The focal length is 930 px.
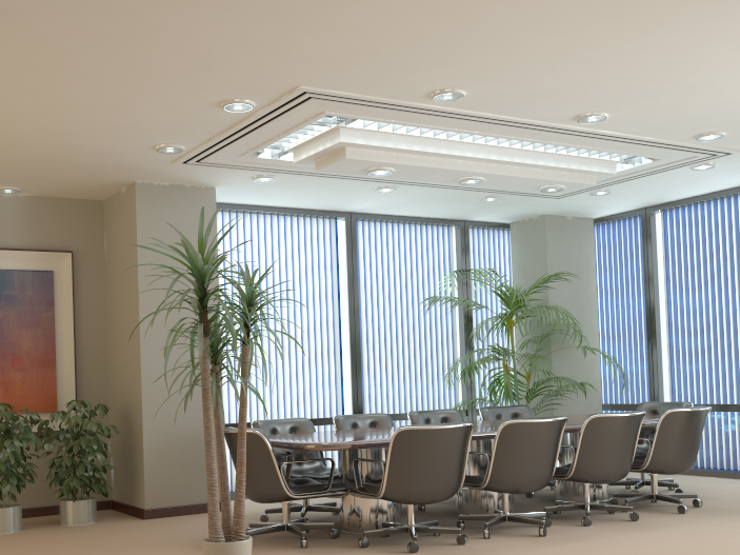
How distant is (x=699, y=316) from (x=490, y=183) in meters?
3.61

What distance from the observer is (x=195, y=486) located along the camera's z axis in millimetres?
8322

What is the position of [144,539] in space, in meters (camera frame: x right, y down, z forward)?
(-1.74, 2.02, 6.94)

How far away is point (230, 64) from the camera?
5.51 meters

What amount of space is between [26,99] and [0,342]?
10.6 ft

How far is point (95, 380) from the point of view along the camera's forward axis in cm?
885

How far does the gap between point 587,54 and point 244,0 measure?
217cm

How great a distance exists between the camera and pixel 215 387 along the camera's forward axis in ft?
14.5

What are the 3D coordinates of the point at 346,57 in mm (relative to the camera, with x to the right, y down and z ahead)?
(-140, -1267, 5502)

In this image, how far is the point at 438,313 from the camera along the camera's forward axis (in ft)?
36.4

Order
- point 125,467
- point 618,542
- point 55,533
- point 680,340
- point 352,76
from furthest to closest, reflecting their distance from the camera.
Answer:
point 680,340, point 125,467, point 55,533, point 618,542, point 352,76

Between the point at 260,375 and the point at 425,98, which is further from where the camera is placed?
the point at 260,375

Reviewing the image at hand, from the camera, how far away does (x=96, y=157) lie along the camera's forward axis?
24.5 feet

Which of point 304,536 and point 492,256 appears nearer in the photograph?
point 304,536

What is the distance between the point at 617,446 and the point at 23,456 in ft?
16.1

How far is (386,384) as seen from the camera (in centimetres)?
1061

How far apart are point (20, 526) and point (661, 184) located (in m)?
6.98

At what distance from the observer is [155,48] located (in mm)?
5187

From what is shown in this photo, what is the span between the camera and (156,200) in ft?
27.7

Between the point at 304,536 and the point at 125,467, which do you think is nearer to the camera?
the point at 304,536

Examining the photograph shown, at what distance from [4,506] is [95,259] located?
2.60 m

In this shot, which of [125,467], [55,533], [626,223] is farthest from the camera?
[626,223]

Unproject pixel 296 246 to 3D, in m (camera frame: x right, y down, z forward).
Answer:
(-0.80, -0.33, 10.10)
